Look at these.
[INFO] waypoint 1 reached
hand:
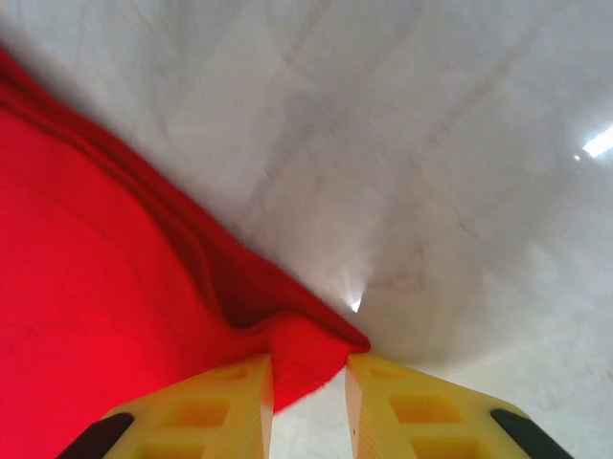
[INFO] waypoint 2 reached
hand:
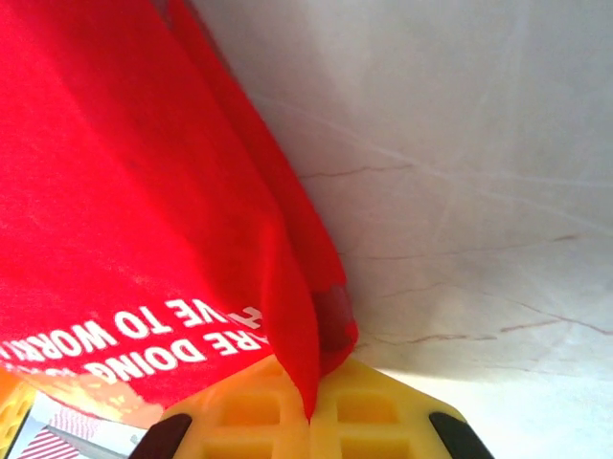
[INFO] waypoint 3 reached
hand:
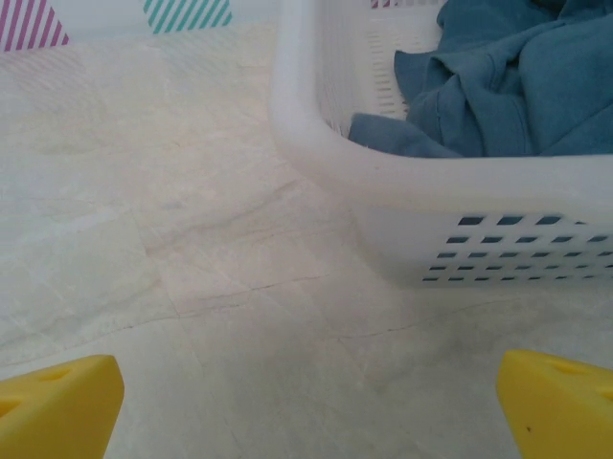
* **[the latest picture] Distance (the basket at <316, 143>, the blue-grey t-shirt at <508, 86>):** 16.7 cm
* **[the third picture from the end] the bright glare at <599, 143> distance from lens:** 5.7 cm
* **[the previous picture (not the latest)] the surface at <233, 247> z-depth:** 6.5 cm
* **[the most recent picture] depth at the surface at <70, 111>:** 30.6 cm
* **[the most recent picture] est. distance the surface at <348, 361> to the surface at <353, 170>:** 9.9 cm
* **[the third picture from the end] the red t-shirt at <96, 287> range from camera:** 9.0 cm
